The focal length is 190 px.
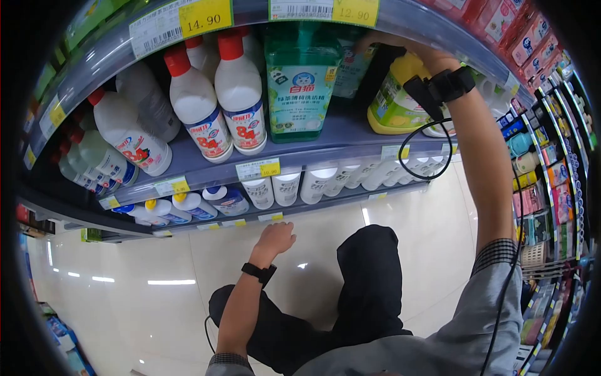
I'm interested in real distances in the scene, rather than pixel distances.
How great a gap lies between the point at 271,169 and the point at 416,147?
1.240ft

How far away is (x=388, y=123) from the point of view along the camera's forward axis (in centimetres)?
34.6

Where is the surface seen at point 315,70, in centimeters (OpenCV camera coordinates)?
(0.7, -15.2, 20.1)

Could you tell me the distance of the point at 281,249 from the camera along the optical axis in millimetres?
431

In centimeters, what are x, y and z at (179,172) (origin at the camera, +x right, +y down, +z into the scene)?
(-26.4, -4.4, 32.3)

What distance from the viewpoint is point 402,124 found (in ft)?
1.124

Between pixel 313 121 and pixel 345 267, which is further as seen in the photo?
pixel 345 267

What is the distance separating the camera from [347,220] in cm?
83.9

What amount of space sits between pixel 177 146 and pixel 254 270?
0.314m

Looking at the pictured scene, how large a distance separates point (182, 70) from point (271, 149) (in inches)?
8.78

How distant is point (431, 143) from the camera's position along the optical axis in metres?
0.448

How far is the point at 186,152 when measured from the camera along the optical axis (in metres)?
0.326

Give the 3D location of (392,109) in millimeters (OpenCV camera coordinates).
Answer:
(152, -156, 306)

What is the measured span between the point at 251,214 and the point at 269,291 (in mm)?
332

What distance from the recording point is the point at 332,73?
0.207 m

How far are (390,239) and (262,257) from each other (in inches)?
13.11

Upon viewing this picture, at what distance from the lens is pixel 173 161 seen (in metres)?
0.322

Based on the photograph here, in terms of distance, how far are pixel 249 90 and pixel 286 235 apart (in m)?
0.356

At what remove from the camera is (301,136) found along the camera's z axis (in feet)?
1.161
